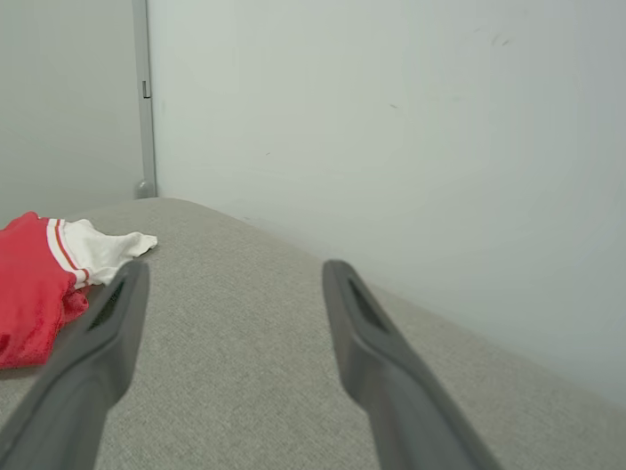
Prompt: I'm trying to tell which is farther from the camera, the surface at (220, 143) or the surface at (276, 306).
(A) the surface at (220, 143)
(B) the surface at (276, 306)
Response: A

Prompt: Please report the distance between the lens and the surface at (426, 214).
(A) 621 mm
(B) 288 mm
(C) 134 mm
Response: A

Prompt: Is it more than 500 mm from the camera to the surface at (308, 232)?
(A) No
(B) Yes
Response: B

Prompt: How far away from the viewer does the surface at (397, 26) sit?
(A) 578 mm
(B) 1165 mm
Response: A

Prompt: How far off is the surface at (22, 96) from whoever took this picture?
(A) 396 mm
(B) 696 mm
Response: B

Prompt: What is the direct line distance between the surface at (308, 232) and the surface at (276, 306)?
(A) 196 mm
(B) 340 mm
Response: B

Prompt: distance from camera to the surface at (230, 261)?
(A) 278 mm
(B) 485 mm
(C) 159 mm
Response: B

